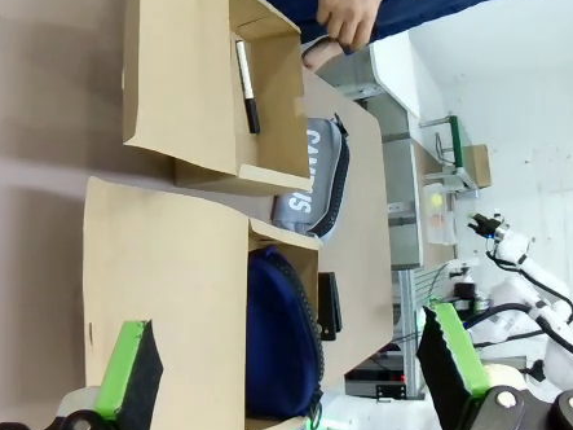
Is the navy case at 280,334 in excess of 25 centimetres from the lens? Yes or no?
yes
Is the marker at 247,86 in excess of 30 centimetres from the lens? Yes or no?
yes
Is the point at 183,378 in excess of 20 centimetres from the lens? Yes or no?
yes
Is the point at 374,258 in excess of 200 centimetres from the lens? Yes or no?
no
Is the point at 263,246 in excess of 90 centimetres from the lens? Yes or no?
no
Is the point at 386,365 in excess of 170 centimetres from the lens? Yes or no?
yes
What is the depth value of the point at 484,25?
271.0 centimetres
